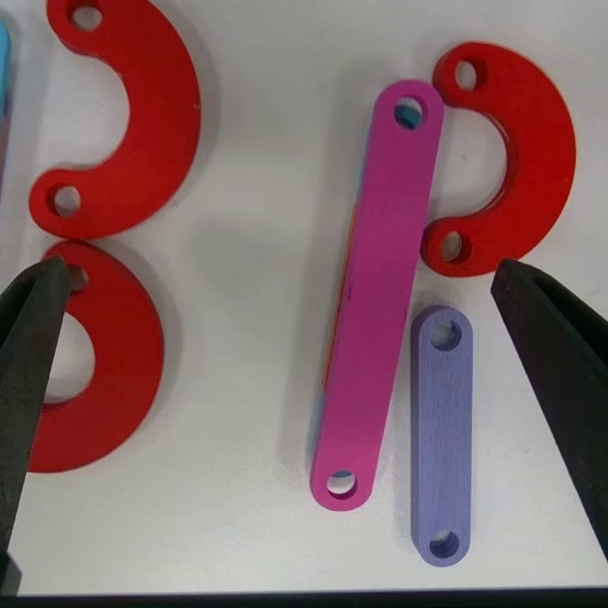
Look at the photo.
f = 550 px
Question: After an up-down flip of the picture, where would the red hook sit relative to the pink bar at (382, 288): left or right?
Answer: Right.

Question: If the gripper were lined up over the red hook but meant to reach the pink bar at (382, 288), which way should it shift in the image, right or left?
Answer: Left.

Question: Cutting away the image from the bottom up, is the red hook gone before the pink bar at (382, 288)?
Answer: No.

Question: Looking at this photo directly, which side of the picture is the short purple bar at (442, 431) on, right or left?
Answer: Right.

